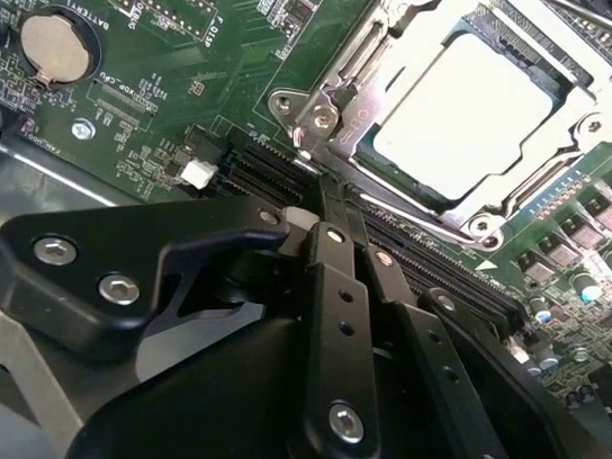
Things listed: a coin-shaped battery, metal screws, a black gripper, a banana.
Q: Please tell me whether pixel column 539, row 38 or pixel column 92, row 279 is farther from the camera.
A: pixel column 539, row 38
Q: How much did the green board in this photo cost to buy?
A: The photo can't tell me what the board cost.
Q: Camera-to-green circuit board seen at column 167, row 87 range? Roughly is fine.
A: 14 centimeters
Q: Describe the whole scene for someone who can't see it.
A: A black mechanical gripper with several jointed fingers reaches over a green electronics board. A bright square chip sits in a metal frame at the upper right, and long black slots run diagonally beside it. A round silvery battery is at the upper left.
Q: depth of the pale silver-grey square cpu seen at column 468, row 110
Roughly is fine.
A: 13 centimeters
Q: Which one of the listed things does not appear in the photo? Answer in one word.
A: Banana
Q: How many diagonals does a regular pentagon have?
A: A regular pentagon has five diagonals.
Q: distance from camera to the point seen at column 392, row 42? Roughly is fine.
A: 12 centimeters
